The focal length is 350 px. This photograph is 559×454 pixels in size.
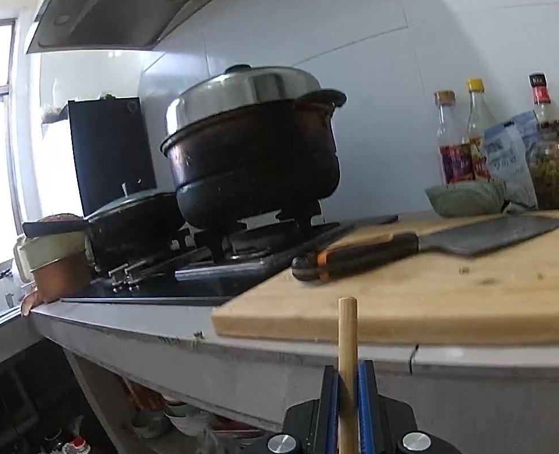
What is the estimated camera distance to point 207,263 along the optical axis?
1.789 feet

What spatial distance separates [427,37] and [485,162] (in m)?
0.31

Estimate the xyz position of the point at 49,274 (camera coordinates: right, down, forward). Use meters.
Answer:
(-0.674, 0.099, 0.851)

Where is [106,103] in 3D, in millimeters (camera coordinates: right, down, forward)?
(-638, -465, 1112)

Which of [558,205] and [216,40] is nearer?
[558,205]

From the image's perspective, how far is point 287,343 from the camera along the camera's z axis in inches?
8.70

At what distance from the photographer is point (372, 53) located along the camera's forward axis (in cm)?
69.3

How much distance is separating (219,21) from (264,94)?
690mm

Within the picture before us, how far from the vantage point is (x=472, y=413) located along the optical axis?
0.468 ft

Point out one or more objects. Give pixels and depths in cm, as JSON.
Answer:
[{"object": "cutting board", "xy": [549, 279], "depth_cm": 16.5}, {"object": "chopstick", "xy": [348, 347], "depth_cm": 11.8}]

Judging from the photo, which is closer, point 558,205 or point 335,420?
point 335,420

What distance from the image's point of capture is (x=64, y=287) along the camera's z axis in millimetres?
872

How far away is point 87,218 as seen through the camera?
71.5 cm

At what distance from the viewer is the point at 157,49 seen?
1150 millimetres

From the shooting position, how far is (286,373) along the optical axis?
219 millimetres

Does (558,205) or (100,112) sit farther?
(100,112)

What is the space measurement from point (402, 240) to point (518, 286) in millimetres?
130

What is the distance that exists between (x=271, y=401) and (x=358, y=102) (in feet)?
2.20
